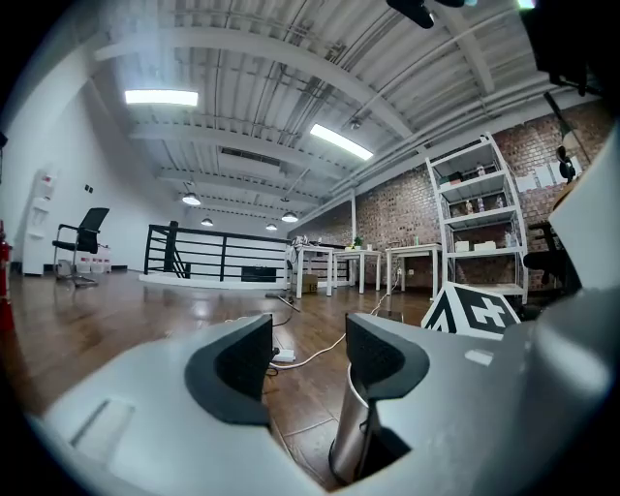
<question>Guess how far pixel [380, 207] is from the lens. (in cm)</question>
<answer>303 cm</answer>
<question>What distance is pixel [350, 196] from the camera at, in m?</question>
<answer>3.93 m</answer>
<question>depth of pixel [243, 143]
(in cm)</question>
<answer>237 cm</answer>
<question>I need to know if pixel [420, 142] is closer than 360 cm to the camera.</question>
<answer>yep</answer>
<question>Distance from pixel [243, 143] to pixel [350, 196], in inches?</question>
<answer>116 in</answer>
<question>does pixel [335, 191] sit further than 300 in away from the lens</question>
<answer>nope</answer>
